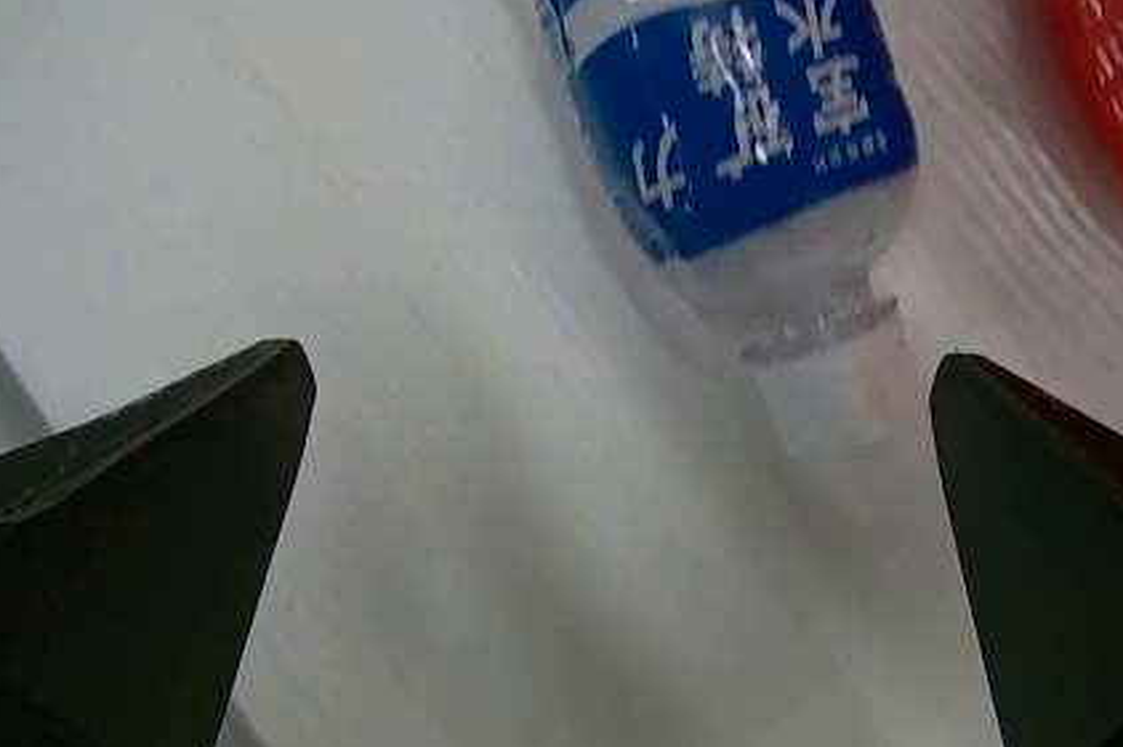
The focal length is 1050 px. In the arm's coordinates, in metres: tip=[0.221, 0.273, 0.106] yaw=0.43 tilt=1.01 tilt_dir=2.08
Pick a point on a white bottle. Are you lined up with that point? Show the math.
White bottle: at (703, 9)
Where the gripper would land if lowered vertically: (683, 375)
Gap right in the picture ≈ 0.010 m
Gap up in the picture ≈ 0.063 m
Picture right, in the arm's axes = (cos(yaw), sin(yaw)) = (cos(0.43), sin(0.43)) = (0.909, 0.417)
Picture up, in the arm's axes = (-sin(yaw), cos(yaw)) = (-0.417, 0.909)
Move = gap right × picture right + gap up × picture up = 0.010 × (0.909, 0.417) + 0.063 × (-0.417, 0.909) = (-0.017, 0.061) m
Target = tip + move = (0.221, 0.273) + (-0.017, 0.061) = (0.204, 0.334) m
Length of the move = √((-0.017)² + 0.061²) = 0.063 m
Lined up (within 0.02 m)? 0.063 ≥ 0.02, so no
